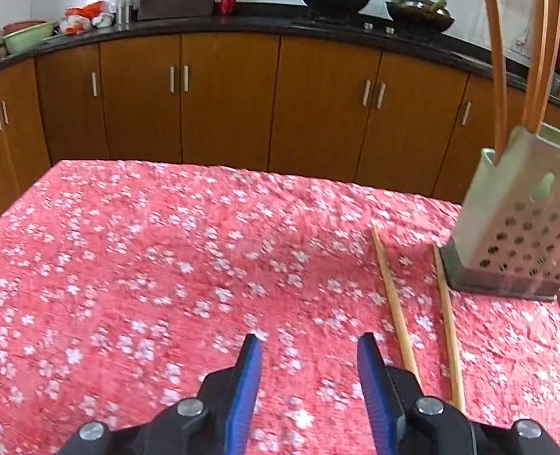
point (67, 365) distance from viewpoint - 0.164m
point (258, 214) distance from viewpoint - 0.302m
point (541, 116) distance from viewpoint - 0.148m
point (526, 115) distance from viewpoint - 0.157m
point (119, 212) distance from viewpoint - 0.291m
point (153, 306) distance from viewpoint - 0.210m
